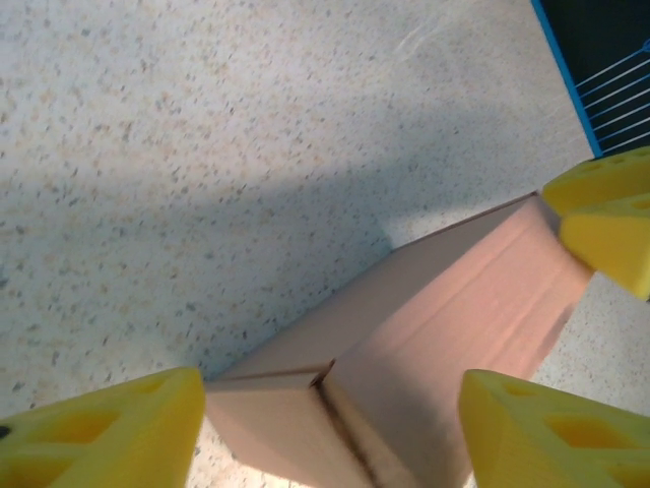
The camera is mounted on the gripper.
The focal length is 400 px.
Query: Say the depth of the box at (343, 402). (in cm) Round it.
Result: 10 centimetres or so.
